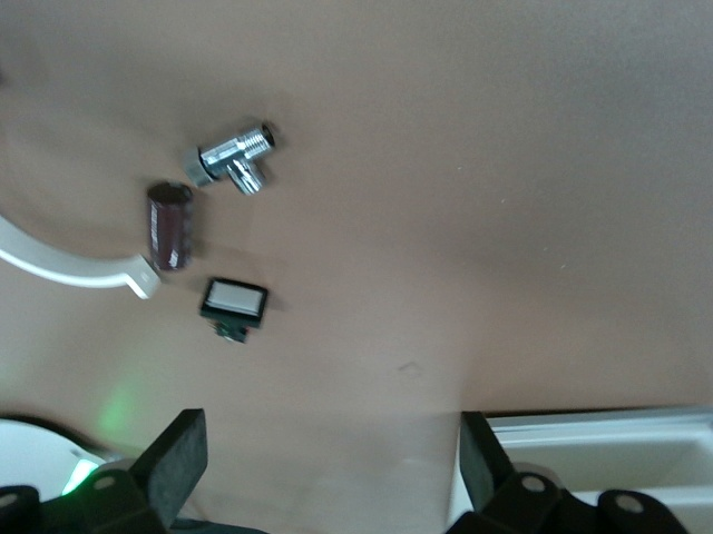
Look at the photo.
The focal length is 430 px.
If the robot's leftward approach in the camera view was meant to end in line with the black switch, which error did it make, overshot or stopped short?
stopped short

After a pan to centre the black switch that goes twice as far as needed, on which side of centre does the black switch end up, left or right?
right

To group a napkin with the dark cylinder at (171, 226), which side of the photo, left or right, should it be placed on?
left

